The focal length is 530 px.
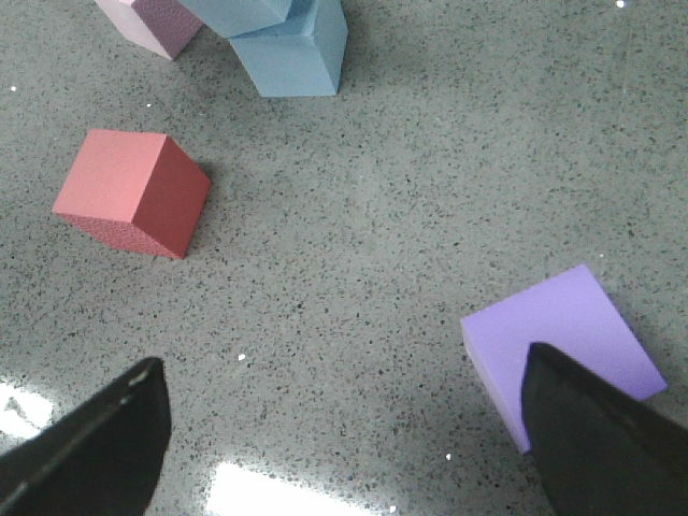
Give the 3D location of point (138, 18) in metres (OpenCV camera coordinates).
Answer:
(-0.153, -0.172, 0.404)

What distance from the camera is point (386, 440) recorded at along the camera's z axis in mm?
290

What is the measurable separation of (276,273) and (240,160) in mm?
96

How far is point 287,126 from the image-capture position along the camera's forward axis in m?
0.389

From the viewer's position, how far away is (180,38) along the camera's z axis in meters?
0.439

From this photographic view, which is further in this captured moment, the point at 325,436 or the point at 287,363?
the point at 287,363

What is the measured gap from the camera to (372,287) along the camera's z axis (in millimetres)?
325

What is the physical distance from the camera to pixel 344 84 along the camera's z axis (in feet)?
1.285

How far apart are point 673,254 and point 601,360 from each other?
0.352 feet

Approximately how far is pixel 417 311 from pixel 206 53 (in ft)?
0.922

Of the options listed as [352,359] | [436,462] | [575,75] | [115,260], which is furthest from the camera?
[115,260]

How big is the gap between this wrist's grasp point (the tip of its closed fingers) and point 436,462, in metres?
0.188

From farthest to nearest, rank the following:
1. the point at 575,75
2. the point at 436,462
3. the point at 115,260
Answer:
the point at 115,260
the point at 575,75
the point at 436,462

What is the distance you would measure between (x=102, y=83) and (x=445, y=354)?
365mm

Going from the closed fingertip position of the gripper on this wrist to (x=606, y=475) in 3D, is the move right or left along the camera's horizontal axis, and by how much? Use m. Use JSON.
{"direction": "right", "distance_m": 0.039}

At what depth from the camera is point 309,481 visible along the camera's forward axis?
0.292 meters

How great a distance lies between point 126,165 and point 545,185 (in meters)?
0.258

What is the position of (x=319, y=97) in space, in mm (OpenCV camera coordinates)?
(-16, -110, 392)

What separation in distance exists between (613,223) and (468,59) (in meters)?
0.151

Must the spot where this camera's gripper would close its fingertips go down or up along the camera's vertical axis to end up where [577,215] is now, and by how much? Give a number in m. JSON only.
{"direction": "up", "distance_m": 0.049}

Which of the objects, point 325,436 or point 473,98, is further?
point 473,98

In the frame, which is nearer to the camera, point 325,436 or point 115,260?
point 325,436

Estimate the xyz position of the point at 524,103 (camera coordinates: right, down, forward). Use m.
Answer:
(0.120, -0.093, 0.348)

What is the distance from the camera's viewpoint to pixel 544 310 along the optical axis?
0.235m

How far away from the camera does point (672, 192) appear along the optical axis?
0.302 m

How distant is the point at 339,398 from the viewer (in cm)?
30.4

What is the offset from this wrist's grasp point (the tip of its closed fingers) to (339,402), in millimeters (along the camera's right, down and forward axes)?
(-4, 58, 187)
